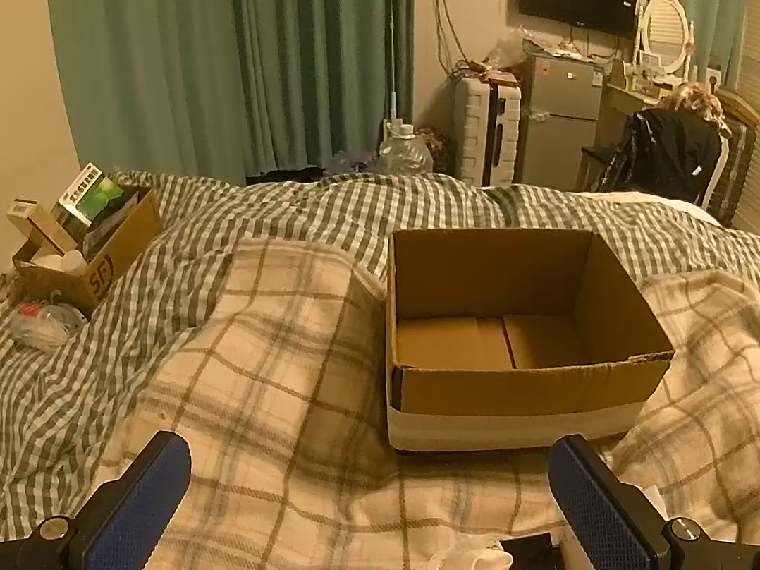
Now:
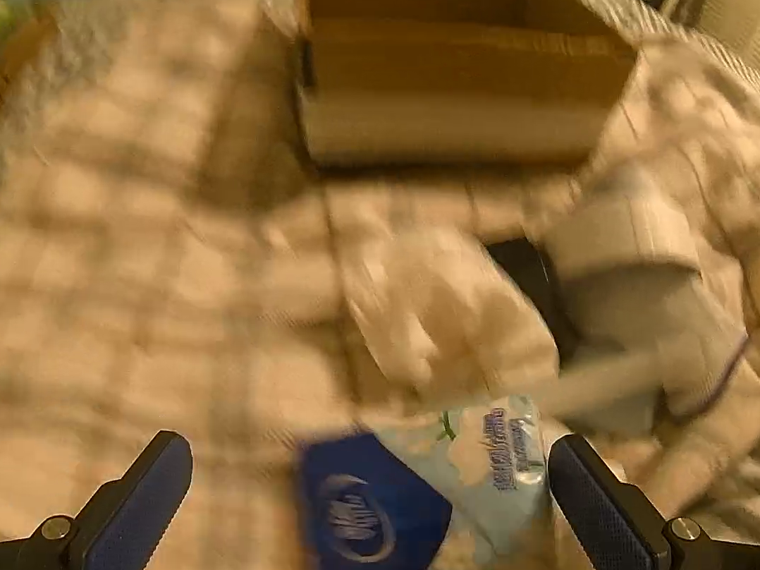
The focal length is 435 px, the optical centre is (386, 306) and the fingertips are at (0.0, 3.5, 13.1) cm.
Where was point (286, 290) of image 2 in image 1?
[366, 567]
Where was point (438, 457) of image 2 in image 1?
out of view
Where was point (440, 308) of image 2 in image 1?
out of view
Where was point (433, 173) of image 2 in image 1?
[491, 469]
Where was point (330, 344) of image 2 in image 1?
out of view
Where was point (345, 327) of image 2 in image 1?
out of view
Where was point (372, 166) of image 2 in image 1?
[441, 453]
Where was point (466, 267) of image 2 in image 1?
out of view
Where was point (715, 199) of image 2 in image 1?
[725, 468]
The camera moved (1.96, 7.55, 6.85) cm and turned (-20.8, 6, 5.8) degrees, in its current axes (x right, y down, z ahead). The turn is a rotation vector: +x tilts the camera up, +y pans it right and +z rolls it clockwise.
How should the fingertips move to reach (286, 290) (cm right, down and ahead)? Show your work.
In image 1: (366, 567)
Lens distortion: too large to triangulate
Depth ≈ 20.2 cm
Right of the camera = (x - centre x) × depth / focal length = (286 - 386) × 20.2 / 435 = -4.6 cm
Down from the camera = (y - centre y) × depth / focal length = (290 - 306) × 20.2 / 435 = -0.7 cm
Offset = (right, down, depth) - fingertips = (-4.6, -0.7, 20.2) - (0.0, 3.5, 13.1) = (-4.6, -4.2, 7.1) cm
Between the fingers? no
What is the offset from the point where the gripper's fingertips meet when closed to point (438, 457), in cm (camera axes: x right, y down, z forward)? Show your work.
In image 1: out of view, so can't triangulate
Depth ≈ 11.0 cm
Right of the camera ≈ 1.4 cm
Down from the camera ≈ 4.0 cm
Offset = (right, down, depth) - fingertips = (1.4, 4.0, 11.0) - (0.0, 3.5, 13.1) = (1.4, 0.5, -2.1) cm
Between the fingers? yes
